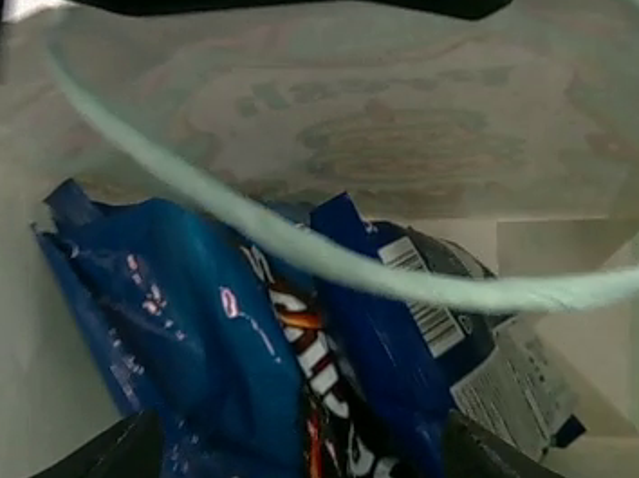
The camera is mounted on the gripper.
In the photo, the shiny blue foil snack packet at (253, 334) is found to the left of the gripper.
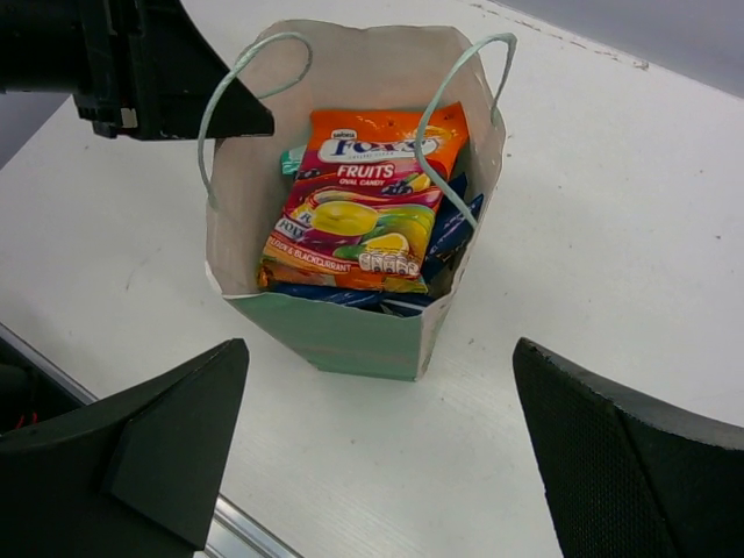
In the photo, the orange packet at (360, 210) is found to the left of the gripper.
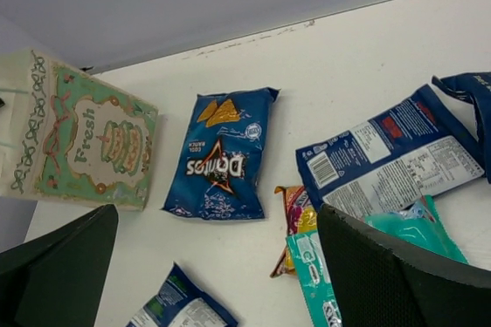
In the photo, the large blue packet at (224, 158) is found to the right of the gripper.
